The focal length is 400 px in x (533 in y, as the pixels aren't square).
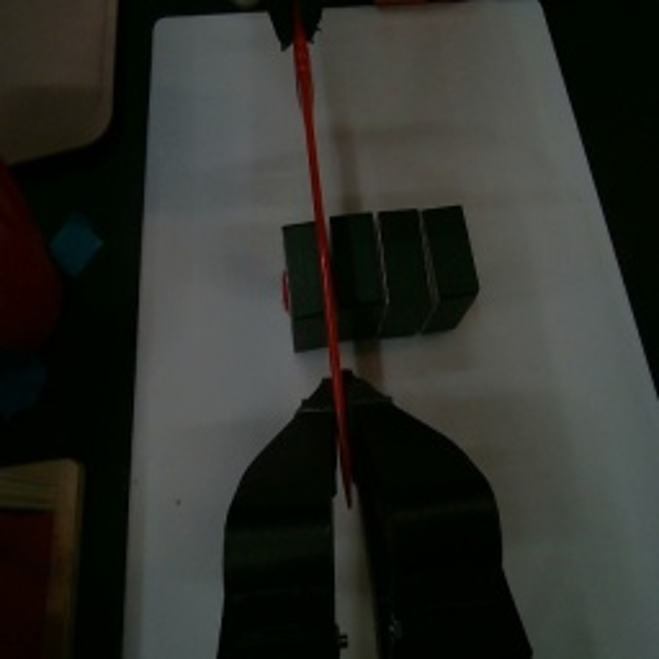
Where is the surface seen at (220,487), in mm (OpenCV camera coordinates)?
(-52, 55, 185)

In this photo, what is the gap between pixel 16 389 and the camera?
0.20 metres

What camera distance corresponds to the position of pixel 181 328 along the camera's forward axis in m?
0.21

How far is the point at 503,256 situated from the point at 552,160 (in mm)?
63

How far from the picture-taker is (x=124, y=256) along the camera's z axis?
0.716ft

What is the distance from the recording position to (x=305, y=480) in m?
0.08

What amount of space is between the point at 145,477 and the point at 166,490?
0.037 ft

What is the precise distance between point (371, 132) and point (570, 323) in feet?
0.46

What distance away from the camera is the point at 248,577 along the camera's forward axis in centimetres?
7.0

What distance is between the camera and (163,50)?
26.0cm

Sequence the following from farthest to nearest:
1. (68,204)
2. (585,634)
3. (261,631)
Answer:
(68,204) > (585,634) > (261,631)

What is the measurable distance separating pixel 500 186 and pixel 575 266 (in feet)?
0.18

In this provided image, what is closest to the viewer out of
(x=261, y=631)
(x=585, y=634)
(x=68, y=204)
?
(x=261, y=631)

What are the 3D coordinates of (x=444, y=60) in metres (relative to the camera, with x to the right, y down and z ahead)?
(0.075, -0.134, 0.261)

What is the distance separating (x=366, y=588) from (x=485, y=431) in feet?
0.26

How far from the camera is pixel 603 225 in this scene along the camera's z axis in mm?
227

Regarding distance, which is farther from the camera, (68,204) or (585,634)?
(68,204)

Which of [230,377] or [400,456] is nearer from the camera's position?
[400,456]

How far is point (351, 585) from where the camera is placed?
0.17m

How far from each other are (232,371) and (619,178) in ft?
0.79

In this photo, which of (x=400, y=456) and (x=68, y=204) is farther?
(x=68, y=204)

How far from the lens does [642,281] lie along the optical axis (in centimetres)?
21.7

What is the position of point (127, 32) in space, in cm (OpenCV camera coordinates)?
(-14.0, -15.3, 26.9)
